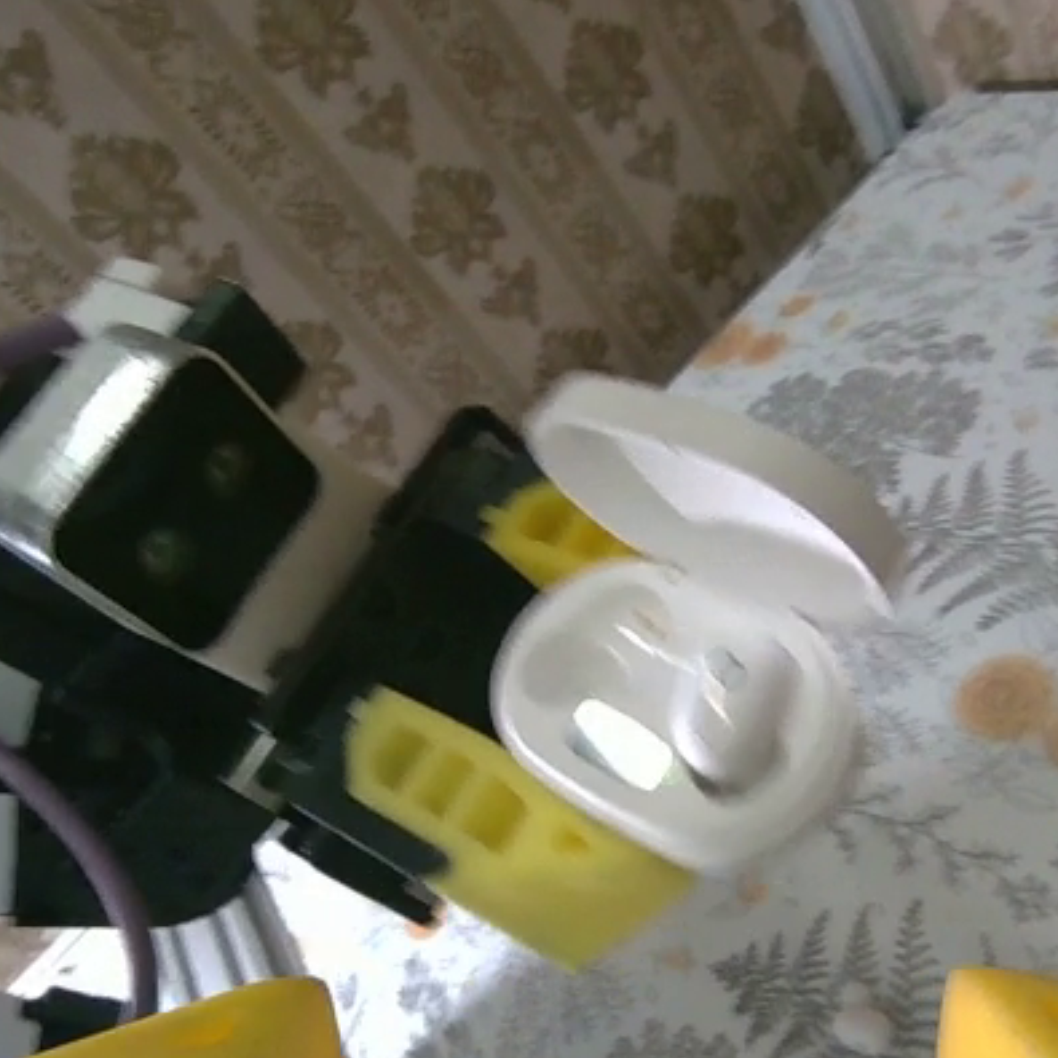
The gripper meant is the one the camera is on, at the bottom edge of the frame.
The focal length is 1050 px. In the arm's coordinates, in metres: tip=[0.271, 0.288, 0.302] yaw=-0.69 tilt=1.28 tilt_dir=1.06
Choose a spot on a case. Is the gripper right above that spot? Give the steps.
Case: at (759, 534)
Where the gripper would land: below the picture
Gap right in the picture ≈ 0.013 m
Gap up in the picture ≈ 0.075 m
Picture right, in the arm's axes = (cos(yaw), sin(yaw)) = (cos(-0.69), sin(-0.69)) = (0.771, -0.637)
Picture up, in the arm's axes = (-sin(yaw), cos(yaw)) = (0.637, 0.771)
Move = gap right × picture right + gap up × picture up = 0.013 × (0.771, -0.637) + 0.075 × (0.637, 0.771) = (0.058, 0.050) m
New position = tip + move = (0.271, 0.288) + (0.058, 0.050) = (0.329, 0.338) m
Length of the move = √(0.058² + 0.050²) = 0.077 m
Lined up (within 0.02 m)? 0.077 ≥ 0.02, so no
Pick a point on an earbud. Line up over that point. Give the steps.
Earbud: at (735, 687)
Where the gripper would land: below the picture
Gap right in the picture ≈ 0.003 m
Gap up in the picture ≈ 0.057 m
Picture right, in the arm's axes = (cos(yaw), sin(yaw)) = (cos(-0.69), sin(-0.69)) = (0.771, -0.637)
Picture up, in the arm's axes = (-sin(yaw), cos(yaw)) = (0.637, 0.771)
Move = gap right × picture right + gap up × picture up = 0.003 × (0.771, -0.637) + 0.057 × (0.637, 0.771) = (0.039, 0.042) m
New position = tip + move = (0.271, 0.288) + (0.039, 0.042) = (0.310, 0.330) m
Length of the move = √(0.039² + 0.042²) = 0.057 m
Lined up to begin with (within 0.02 m)? 0.057 ≥ 0.02, so no
